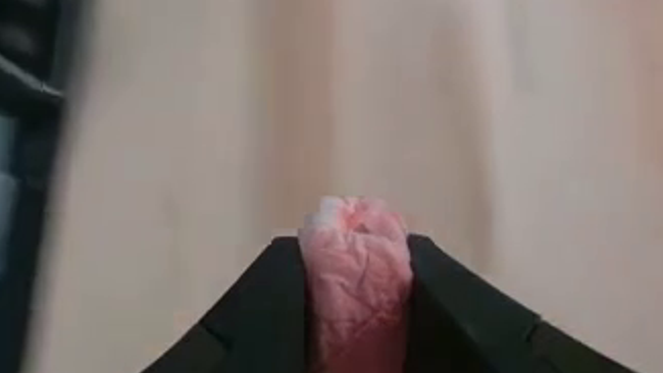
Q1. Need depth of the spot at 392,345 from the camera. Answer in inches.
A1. roughly 3.7 inches

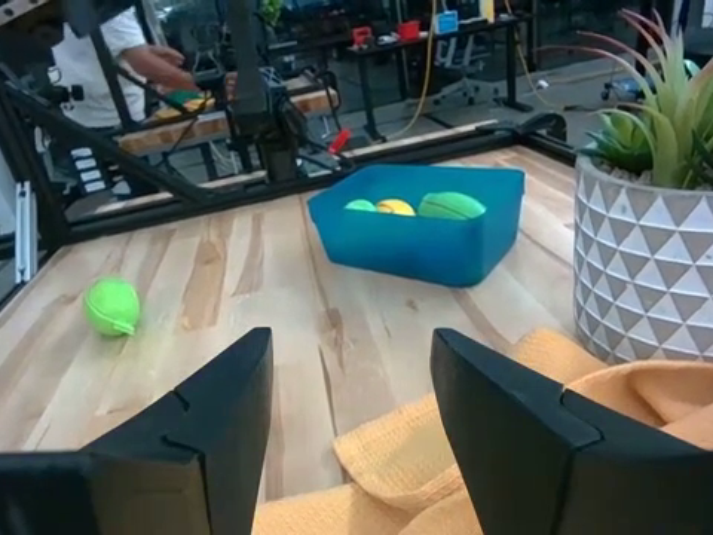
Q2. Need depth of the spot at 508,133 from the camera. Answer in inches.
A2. roughly 30.3 inches

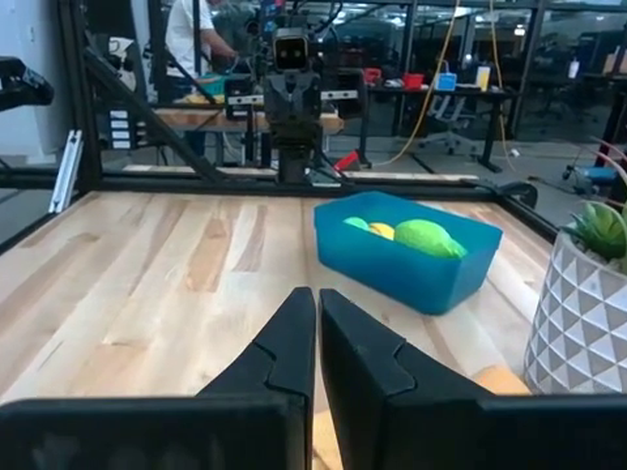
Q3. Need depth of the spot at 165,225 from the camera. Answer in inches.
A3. roughly 24.2 inches

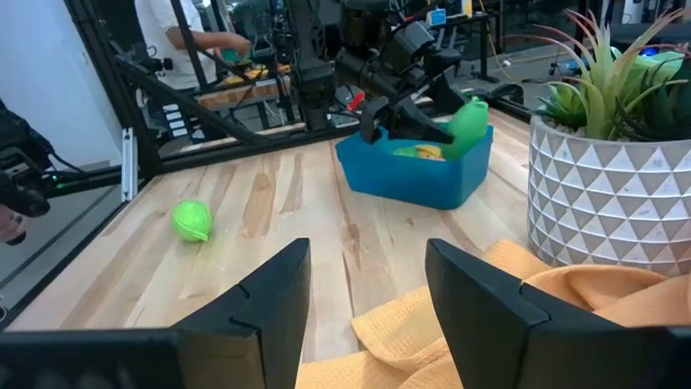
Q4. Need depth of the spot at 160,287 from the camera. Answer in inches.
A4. roughly 15.1 inches

